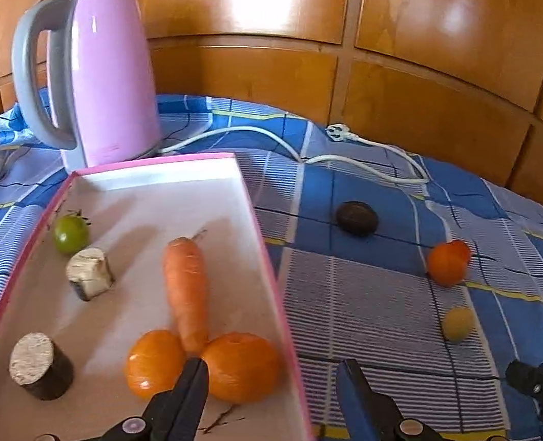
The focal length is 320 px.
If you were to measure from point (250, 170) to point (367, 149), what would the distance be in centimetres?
20.3

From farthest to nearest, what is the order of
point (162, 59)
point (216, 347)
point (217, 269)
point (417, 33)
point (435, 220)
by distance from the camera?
1. point (162, 59)
2. point (417, 33)
3. point (435, 220)
4. point (217, 269)
5. point (216, 347)

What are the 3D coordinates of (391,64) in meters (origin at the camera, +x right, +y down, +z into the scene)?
(0.195, -0.271, 0.458)

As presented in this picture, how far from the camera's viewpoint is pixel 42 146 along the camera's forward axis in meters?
0.45

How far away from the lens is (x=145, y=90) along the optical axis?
0.35 meters

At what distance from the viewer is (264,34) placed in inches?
17.93

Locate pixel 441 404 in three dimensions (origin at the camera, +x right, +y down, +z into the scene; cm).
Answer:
(11.2, 11.2, 15.5)

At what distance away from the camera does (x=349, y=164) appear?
15.23 inches

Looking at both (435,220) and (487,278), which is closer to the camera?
(487,278)

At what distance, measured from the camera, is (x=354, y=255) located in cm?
27.3

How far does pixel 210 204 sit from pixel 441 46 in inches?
18.07

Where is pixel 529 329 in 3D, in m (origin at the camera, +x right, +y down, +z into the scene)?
(0.253, 0.090, 0.216)

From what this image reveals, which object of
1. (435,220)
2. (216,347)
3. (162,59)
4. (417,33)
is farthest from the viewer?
(162,59)

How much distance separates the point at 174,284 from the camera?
18.4cm

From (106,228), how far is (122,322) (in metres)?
0.12

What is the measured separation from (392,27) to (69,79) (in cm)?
45.9

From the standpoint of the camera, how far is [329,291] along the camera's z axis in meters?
0.23

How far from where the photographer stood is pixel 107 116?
0.32 m

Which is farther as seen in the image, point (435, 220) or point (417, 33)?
point (417, 33)

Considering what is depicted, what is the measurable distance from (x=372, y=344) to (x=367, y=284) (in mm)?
61

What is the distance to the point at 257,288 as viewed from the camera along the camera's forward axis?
0.22 m

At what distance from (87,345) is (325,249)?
0.20 m

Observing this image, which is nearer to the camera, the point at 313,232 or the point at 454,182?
the point at 313,232
